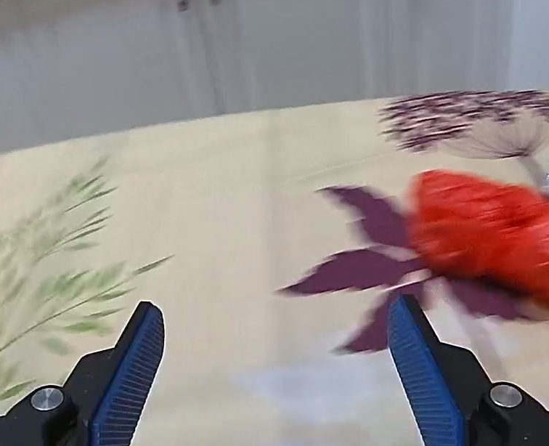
closer to camera: the spot at (229, 316) or the spot at (298, 178)?
A. the spot at (229, 316) B. the spot at (298, 178)
Answer: A
What's the as-the-crow-flies distance from the spot at (431, 240) to the spot at (514, 230)?
A. 6.0 centimetres B. 8.7 centimetres C. 12.7 centimetres D. 4.1 centimetres
Answer: D
Ranking the spot at (431, 240) and the spot at (338, 403) by distance from the camera, which comes out farther?
A. the spot at (338, 403) B. the spot at (431, 240)
Answer: B
Estimate the real-world distance between the spot at (229, 316) and the spot at (338, 403).
A. 6.9 centimetres B. 25.6 centimetres C. 13.3 centimetres
Answer: A
